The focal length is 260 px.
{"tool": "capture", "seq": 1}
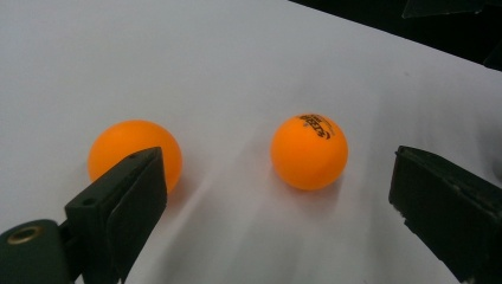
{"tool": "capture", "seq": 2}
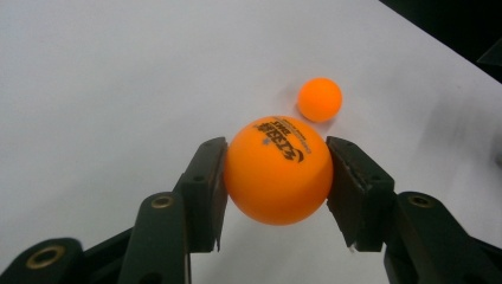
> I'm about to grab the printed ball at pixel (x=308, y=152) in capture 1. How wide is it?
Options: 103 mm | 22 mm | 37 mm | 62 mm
37 mm
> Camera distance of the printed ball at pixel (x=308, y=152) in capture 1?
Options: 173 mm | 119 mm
119 mm
